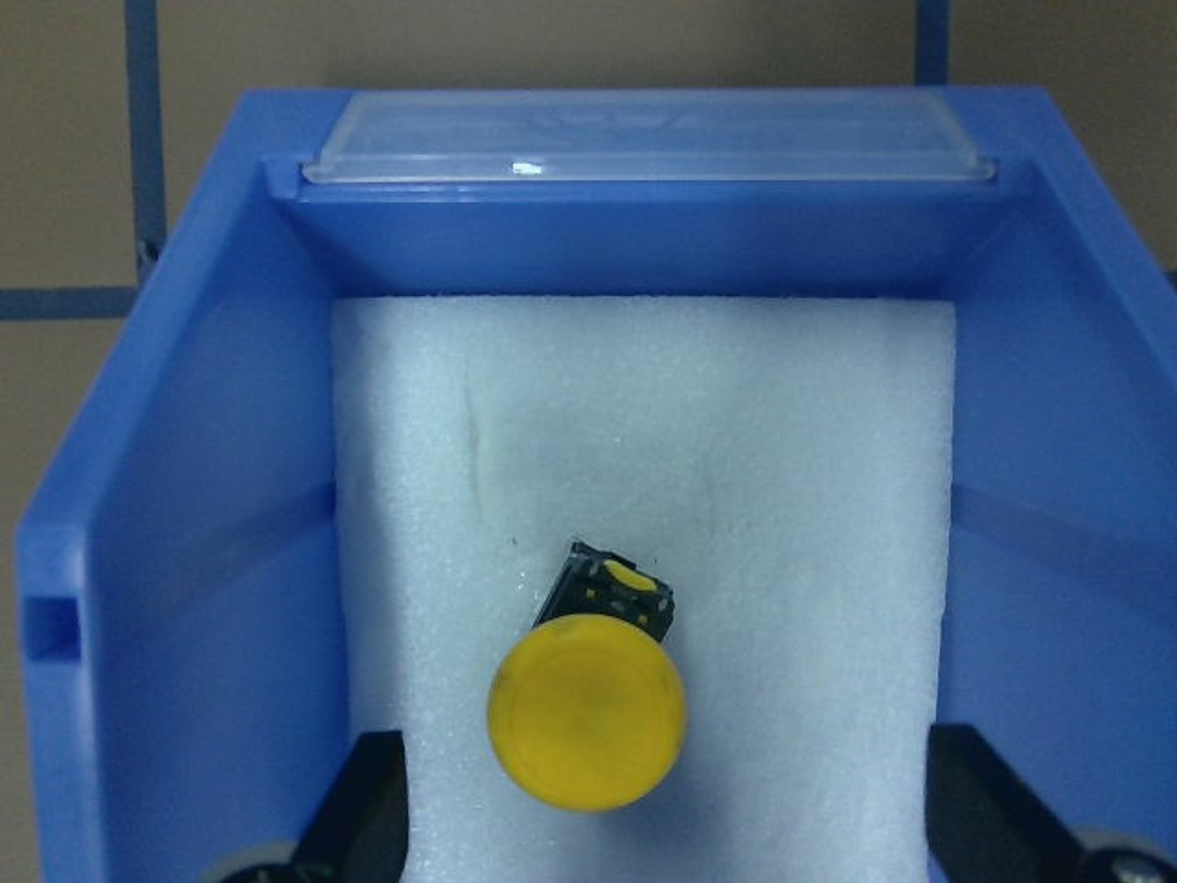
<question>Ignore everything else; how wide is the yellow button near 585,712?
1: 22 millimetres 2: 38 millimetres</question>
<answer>2</answer>
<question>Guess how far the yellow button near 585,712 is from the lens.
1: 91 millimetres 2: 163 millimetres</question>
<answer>2</answer>
